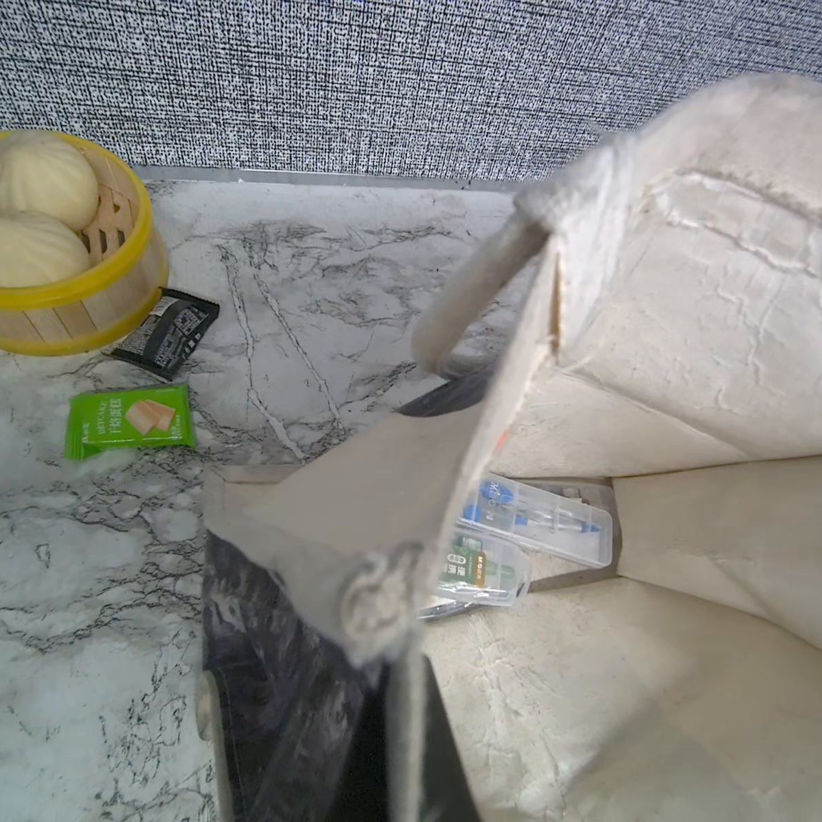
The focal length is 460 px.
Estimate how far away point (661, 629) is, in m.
0.288
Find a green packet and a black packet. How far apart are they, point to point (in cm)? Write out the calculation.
Green packet: at (131, 424), depth ≈ 33.0 cm
Black packet: at (166, 335), depth ≈ 35.9 cm
Difference in the image plane ≈ 6.6 cm
Depth difference = 35.9 − 33.0 = 2.9 cm
Total distance = √(difference in the image plane² + depth difference²) = √(6.6² + 2.9²) = 7.2 cm
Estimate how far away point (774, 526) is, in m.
0.237
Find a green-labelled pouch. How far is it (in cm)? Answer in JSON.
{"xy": [479, 570], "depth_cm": 26.8}
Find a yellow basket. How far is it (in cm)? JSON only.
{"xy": [30, 321], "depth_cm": 32.2}
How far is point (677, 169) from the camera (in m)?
0.095
